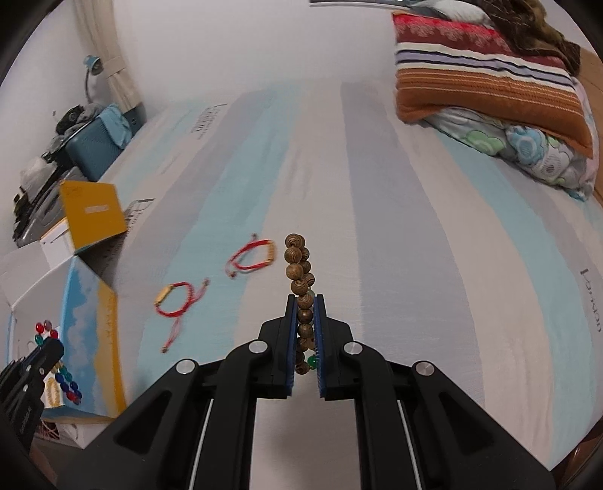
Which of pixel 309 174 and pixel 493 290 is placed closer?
pixel 493 290

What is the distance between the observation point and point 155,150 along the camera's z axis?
0.681 m

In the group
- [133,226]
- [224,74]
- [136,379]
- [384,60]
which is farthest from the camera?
[224,74]

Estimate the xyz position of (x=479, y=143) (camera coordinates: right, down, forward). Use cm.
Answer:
(50.7, -30.2, 49.8)

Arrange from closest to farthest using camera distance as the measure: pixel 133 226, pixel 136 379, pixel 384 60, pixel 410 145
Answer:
pixel 136 379
pixel 133 226
pixel 410 145
pixel 384 60

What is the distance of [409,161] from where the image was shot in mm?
472

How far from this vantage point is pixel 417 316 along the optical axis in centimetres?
24.9

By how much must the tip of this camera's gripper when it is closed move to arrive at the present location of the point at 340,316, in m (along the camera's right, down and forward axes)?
(0.038, 0.047, 0.134)

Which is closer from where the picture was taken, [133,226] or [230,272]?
[230,272]

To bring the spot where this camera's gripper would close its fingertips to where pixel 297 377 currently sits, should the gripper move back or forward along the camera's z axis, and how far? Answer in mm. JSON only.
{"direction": "forward", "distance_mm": 92}

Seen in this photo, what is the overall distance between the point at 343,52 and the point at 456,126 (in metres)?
0.593

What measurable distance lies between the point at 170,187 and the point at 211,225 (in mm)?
247

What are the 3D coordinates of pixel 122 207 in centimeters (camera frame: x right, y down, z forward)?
(-51.8, -10.5, 49.1)

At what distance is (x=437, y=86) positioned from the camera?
455 millimetres

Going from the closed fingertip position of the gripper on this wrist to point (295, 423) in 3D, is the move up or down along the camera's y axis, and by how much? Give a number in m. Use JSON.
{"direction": "down", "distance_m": 0.148}

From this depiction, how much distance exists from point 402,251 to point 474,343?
166 millimetres

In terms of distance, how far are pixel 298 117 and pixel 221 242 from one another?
514mm

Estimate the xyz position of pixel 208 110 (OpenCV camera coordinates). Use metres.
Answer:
(-0.423, -0.575, 0.802)

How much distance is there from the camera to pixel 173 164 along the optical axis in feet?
1.949

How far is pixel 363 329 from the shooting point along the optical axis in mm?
249

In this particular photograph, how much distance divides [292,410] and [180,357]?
0.507 ft

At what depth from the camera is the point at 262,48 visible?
0.724 m

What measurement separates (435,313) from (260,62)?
43.46 inches

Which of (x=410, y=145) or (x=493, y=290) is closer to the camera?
(x=493, y=290)

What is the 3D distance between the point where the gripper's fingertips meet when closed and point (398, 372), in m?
0.070

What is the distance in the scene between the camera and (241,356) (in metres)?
0.068

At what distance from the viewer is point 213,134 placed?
677 mm
